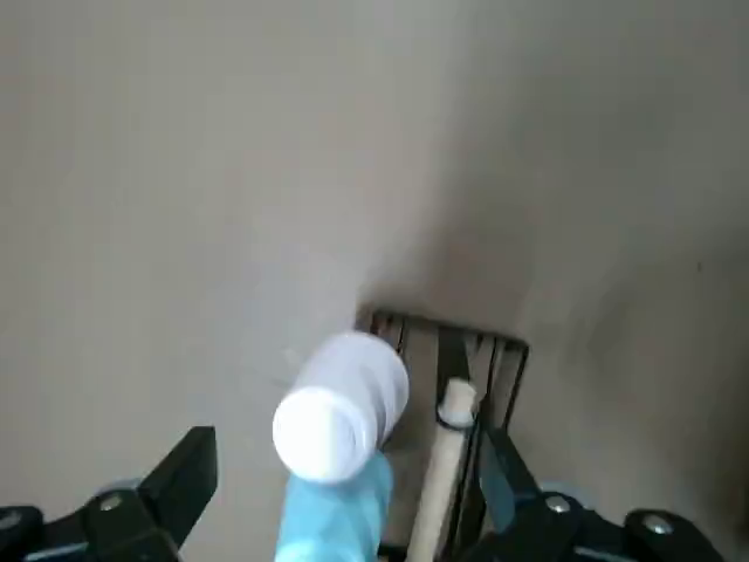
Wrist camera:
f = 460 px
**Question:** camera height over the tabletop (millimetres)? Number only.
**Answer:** 386

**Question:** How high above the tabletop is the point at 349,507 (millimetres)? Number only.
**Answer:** 141

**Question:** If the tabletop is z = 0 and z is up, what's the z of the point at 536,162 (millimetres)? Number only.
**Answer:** 0

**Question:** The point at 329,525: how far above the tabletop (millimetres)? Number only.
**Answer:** 155

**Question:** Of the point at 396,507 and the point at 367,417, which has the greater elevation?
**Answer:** point at 367,417

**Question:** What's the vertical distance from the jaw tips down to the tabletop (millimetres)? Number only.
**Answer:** 242

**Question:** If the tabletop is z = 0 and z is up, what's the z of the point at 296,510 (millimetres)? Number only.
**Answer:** 145

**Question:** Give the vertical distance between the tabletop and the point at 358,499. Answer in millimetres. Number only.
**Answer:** 133

